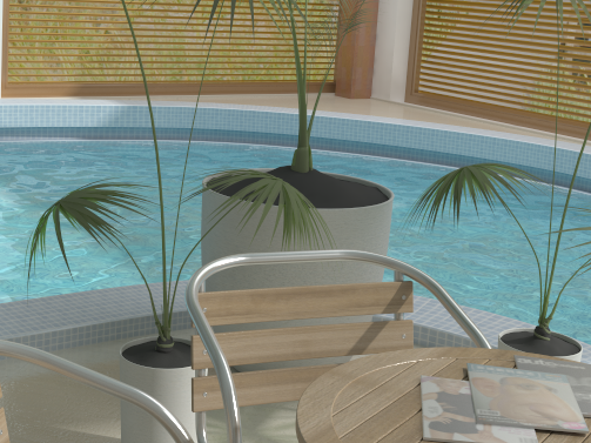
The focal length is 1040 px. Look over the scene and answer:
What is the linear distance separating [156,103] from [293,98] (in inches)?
89.4

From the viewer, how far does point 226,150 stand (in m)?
9.44

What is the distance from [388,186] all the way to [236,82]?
3.68 meters

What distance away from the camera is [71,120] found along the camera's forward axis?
30.6 ft

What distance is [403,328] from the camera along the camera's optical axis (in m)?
2.47

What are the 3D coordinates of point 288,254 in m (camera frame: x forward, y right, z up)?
(2.41, -0.02, -0.07)

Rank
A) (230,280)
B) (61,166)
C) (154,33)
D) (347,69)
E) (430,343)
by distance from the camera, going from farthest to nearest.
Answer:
(154,33)
(347,69)
(61,166)
(430,343)
(230,280)

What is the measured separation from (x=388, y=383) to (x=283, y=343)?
0.66 metres

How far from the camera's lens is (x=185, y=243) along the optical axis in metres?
6.22

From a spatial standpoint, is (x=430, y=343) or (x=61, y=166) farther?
(x=61, y=166)

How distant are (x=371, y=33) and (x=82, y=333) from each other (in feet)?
28.2

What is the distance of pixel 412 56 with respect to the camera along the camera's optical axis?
38.4 feet

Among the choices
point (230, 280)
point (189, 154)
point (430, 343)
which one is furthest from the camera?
point (189, 154)

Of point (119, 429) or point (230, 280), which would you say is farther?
point (230, 280)

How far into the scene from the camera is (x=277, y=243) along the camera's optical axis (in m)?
3.31

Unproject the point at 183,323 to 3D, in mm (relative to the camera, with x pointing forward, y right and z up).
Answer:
(4009, -428, -390)

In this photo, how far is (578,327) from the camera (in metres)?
5.23

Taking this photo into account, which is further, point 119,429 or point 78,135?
point 78,135

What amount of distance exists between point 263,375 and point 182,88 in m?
9.00

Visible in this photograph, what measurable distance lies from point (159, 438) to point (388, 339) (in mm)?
746

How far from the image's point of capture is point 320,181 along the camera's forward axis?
3469 mm

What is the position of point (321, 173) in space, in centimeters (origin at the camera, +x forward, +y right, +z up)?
(353, 9, 16)

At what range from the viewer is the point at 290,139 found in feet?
32.5
